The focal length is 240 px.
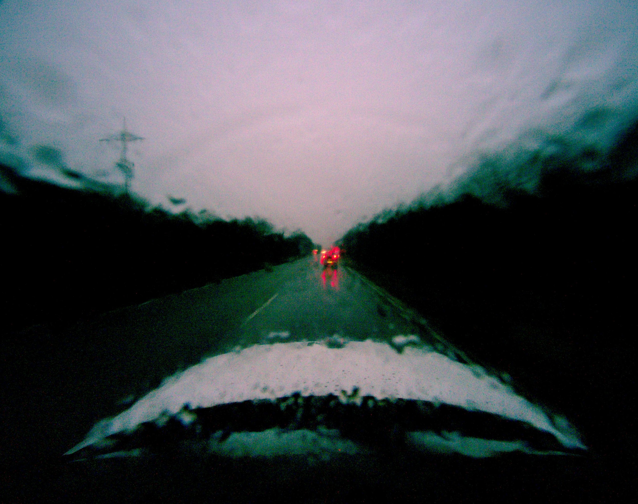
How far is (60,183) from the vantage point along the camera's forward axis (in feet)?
37.6

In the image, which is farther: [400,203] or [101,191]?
[400,203]

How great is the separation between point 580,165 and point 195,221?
69.7 ft

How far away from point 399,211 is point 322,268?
40.1 feet

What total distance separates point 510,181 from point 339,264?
53.0ft

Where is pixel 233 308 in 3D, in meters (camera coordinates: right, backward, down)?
(-2.45, -6.49, 1.57)

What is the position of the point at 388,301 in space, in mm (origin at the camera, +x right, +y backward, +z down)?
(2112, -7795, 1625)

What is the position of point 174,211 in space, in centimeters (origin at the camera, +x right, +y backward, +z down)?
(-1284, -2062, -338)

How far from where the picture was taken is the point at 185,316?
5.92 metres

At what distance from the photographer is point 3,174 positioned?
322 inches

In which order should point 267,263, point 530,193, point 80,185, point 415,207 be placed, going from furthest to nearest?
point 267,263 → point 415,207 → point 80,185 → point 530,193

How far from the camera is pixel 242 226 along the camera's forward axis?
95.7ft

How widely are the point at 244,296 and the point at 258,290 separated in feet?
4.82

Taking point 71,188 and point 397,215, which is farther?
point 397,215

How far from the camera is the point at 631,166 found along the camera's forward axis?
6.13 meters

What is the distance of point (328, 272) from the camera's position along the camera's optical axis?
24369mm

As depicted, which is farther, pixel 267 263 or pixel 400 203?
pixel 267 263

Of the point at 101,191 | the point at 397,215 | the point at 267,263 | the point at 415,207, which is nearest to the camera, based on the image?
the point at 101,191

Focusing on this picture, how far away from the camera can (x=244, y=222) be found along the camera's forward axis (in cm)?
3115

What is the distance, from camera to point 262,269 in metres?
21.3

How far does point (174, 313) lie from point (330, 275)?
62.1ft

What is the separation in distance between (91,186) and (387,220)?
72.1ft

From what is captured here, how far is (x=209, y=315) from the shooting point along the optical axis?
19.5 feet
